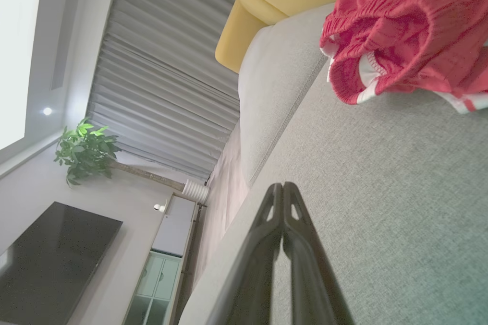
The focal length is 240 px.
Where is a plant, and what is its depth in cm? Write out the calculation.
Location: (85, 152)
Edges: (79, 122), (91, 176)
Span in the image = √((91 − 79)² + (176 − 122)²) = 55 px
Physical span ≈ 72.9 cm
Distance = focal length × physical span ÷ span in the image = 240 × 72.9 ÷ 55 = 318.1 cm
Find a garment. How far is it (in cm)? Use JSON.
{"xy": [433, 42], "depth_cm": 12.1}
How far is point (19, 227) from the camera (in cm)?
217.2
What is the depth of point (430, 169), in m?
0.145
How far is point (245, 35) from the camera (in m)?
2.522
